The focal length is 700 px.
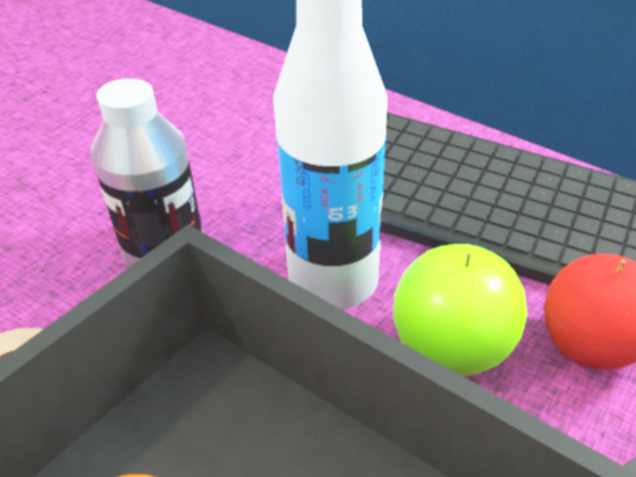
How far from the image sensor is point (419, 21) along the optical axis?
2.937ft

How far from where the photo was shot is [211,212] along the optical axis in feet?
1.73

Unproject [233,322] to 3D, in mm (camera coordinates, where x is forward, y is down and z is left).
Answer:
(417, 49, 49)

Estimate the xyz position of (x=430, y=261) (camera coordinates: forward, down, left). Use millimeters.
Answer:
(390, 13, -63)

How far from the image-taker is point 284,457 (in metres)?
0.38

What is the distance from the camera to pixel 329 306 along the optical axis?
35.7 cm

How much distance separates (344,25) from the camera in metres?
0.34

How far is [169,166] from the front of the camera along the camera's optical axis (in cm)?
43.2

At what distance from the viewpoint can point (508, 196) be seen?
0.51 meters

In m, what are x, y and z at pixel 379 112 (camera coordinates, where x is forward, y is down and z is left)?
(0.370, -0.066, -0.033)

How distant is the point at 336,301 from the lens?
448mm

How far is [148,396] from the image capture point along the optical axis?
1.336 feet
